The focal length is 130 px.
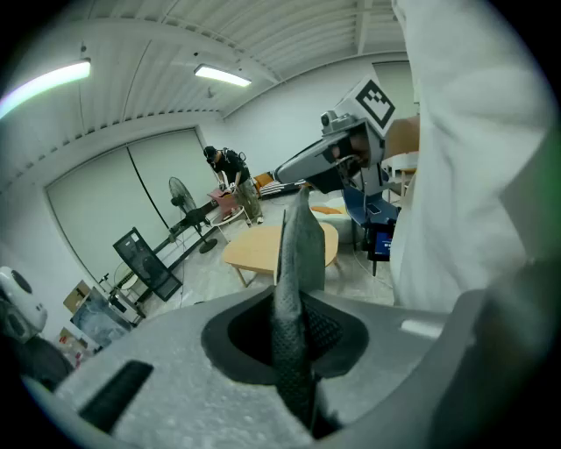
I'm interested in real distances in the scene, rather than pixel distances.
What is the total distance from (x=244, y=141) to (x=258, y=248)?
3.797m

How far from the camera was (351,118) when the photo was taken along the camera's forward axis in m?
0.139

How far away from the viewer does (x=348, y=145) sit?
0.155 metres

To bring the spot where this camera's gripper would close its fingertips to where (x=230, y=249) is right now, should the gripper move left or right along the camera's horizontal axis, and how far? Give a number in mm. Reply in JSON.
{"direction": "left", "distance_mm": 487}

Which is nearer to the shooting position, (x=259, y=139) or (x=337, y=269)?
(x=337, y=269)

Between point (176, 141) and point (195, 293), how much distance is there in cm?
340.3

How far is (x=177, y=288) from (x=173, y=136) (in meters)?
3.356

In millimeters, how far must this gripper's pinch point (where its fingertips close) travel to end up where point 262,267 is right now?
829

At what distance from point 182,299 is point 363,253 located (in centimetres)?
231.8

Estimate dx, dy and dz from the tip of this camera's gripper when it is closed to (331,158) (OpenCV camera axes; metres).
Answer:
(0.058, -0.134, 0.046)

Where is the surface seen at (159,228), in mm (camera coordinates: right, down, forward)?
(-2566, 177, 2242)

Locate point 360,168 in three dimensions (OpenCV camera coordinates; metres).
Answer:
(0.123, -0.079, 0.177)

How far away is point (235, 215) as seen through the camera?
209.6cm

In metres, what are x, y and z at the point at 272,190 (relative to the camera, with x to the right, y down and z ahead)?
(-0.223, -0.791, 3.483)

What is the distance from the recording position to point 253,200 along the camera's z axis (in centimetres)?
254.1

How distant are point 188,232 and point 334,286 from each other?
304.7 centimetres

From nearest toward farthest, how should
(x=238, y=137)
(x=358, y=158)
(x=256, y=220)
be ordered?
(x=358, y=158)
(x=256, y=220)
(x=238, y=137)

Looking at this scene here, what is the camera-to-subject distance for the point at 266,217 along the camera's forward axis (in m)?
2.748

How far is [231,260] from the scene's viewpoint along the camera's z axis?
105.9cm

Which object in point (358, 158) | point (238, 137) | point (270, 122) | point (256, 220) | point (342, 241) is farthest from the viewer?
point (238, 137)

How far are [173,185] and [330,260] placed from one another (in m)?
2.641

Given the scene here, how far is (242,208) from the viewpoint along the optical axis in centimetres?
233.1

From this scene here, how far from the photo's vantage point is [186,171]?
276.4 cm

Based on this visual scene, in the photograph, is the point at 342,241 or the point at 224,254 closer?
the point at 224,254

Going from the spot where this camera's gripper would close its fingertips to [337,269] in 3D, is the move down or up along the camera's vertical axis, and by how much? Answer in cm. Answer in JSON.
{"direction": "down", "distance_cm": 42.1}

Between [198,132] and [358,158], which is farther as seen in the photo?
[198,132]

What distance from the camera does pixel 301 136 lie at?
120.81 inches
